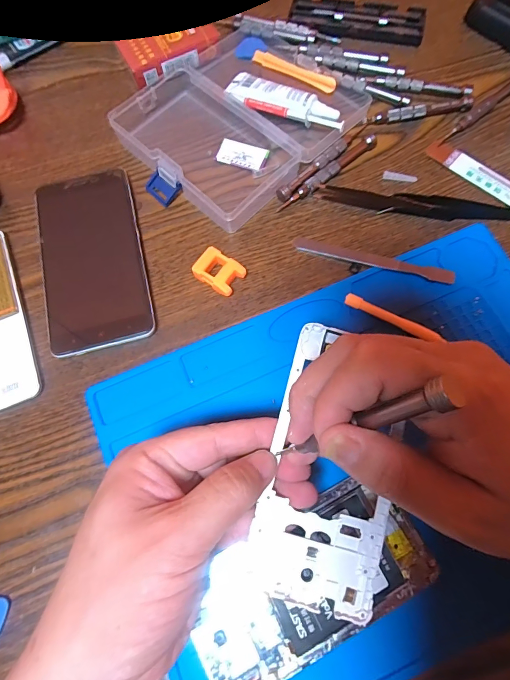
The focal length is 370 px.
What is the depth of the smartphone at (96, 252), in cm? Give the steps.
Opposite edges: (74, 178), (105, 347)
Actual size parallel to the image plane ≈ 13.3 cm
Apparent size = √((105 − 74)² + (347 − 178)²) = 172 px
Depth = focal length × actual size / apparent size = 370 × 13.3 / 172 = 28.6 cm
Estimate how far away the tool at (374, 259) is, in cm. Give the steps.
Opposite edges: (294, 244), (454, 279)
Actual size parallel to the image plane ≈ 12.4 cm
Apparent size = √((454 − 294)² + (279 − 244)²) = 164 px
Depth = focal length × actual size / apparent size = 370 × 12.4 / 164 = 28.0 cm
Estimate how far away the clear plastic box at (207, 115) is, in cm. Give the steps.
Opposite edges: (217, 225), (364, 94)
Actual size parallel to the image plane ≈ 16.8 cm
Apparent size = √((364 − 217)² + (225 − 94)²) = 197 px
Depth = focal length × actual size / apparent size = 370 × 16.8 / 197 = 31.6 cm
